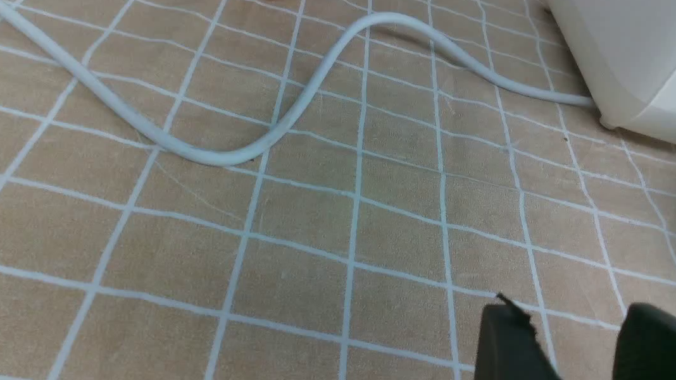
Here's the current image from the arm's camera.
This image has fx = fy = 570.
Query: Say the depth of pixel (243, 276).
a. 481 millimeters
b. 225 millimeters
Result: b
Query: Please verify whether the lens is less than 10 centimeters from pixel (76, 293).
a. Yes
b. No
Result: b
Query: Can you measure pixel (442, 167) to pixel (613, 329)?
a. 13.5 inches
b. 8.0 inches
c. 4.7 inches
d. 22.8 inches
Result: c
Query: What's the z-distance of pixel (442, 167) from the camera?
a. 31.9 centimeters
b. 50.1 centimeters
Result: a
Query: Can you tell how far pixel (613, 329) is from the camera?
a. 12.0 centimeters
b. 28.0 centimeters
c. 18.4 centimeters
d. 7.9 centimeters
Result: b
